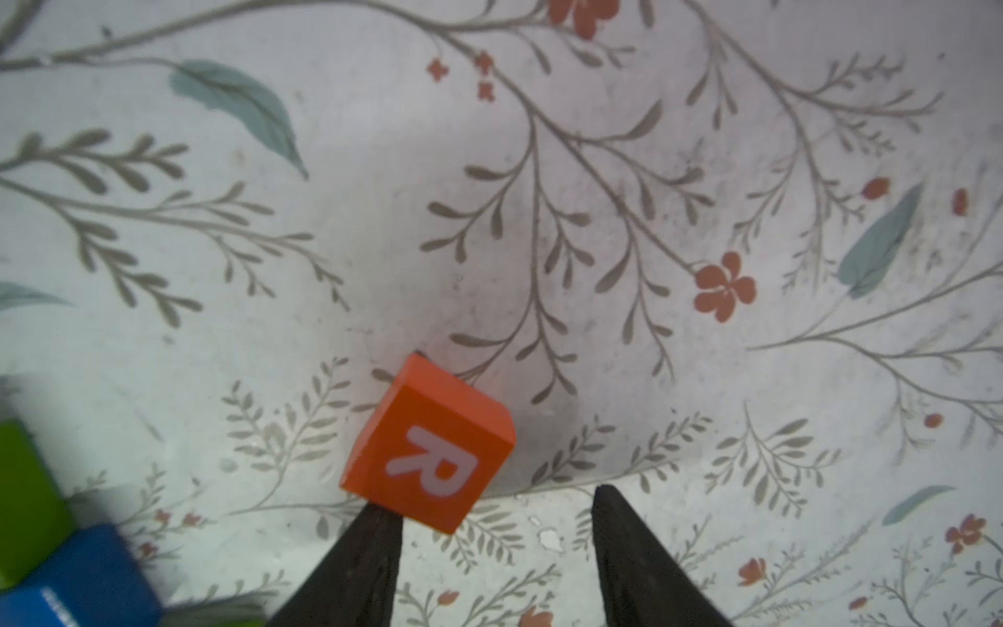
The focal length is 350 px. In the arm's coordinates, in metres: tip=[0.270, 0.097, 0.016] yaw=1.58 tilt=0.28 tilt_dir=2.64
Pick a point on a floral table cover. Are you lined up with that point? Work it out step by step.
Floral table cover: pixel (706, 163)
Spot straight below the gripper: (495, 491)
Error right in the picture ≈ 0.052 m
Error up in the picture ≈ 0.085 m
Picture right, in the arm's axes = (cos(yaw), sin(yaw)) = (cos(1.58), sin(1.58)) = (-0.009, 1.000)
Picture up, in the arm's axes = (-sin(yaw), cos(yaw)) = (-1.000, -0.009)
Move = error right × picture right + error up × picture up = 0.052 × (-0.009, 1.000) + 0.085 × (-1.000, -0.009) = (-0.085, 0.051) m
New position = tip + move = (0.270, 0.097) + (-0.085, 0.051) = (0.185, 0.148) m
Length of the move = √((-0.085)² + 0.051²) = 0.099 m
Lined up (within 0.02 m)? 0.099 ≥ 0.02, so no
